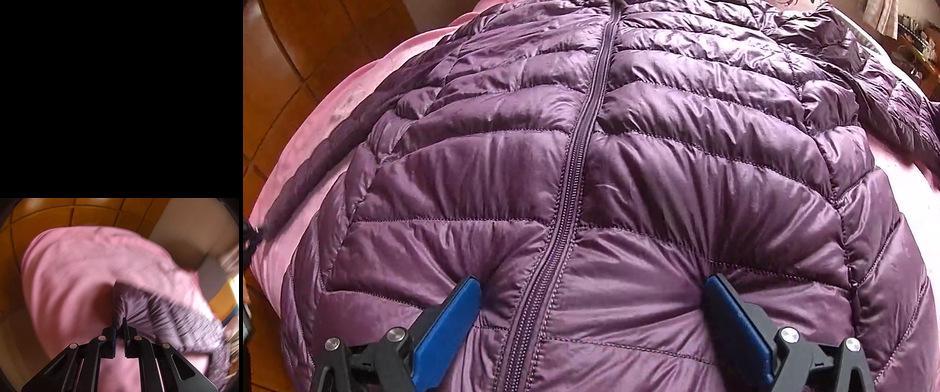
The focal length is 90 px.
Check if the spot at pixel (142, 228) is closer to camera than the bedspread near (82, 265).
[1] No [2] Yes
[1] No
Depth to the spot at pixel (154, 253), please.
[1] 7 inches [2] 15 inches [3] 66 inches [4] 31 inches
[2] 15 inches
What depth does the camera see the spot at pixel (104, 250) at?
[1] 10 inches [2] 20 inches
[1] 10 inches
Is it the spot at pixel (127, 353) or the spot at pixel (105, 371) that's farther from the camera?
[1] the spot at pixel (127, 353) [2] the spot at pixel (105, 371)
[2] the spot at pixel (105, 371)
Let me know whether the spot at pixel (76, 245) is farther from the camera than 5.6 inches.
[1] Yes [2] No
[1] Yes
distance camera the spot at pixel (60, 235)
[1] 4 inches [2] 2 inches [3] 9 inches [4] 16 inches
[3] 9 inches
